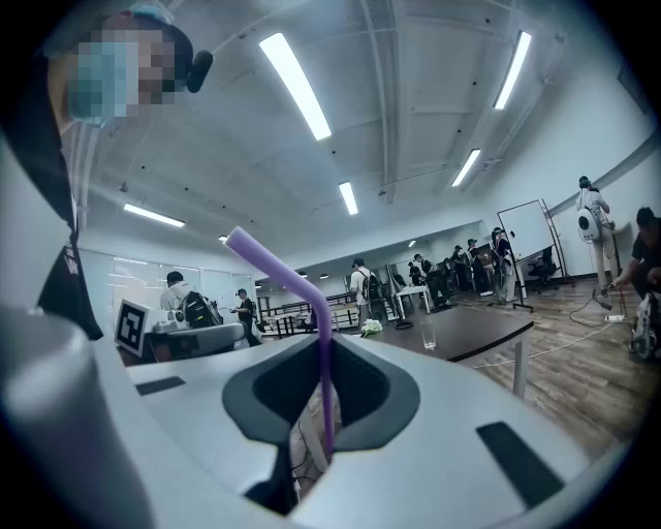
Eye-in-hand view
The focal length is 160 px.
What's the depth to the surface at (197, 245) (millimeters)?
3886mm
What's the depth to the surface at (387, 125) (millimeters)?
2110mm
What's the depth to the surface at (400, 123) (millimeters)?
1941mm
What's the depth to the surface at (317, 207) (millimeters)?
4517mm
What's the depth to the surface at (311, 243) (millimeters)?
5275mm
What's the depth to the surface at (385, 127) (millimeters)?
2046mm
